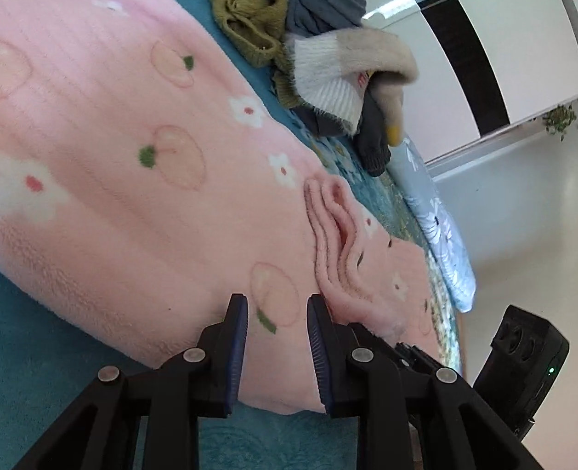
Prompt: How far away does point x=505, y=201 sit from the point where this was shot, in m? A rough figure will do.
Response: 2.57 m

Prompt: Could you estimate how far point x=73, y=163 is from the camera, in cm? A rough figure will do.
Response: 9 cm

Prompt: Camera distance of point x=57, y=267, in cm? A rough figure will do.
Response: 7 cm

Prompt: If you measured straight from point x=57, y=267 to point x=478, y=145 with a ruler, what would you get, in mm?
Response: 2387 mm

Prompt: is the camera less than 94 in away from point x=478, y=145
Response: yes

